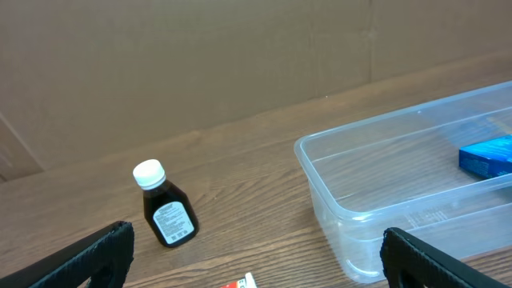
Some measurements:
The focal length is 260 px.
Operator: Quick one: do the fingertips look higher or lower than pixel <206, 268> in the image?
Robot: The fingertips are higher in the image.
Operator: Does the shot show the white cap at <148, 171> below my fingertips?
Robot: No.
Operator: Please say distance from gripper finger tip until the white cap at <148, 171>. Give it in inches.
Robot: The gap is 8.4in.
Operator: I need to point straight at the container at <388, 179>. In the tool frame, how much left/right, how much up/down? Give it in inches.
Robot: Move 6.8in to the right and 4.7in down.
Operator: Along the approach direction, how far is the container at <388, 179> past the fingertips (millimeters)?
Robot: Something like 215mm.
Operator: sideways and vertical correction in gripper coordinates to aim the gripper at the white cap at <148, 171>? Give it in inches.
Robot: The gripper should go 4.6in to the left and 2.9in down.
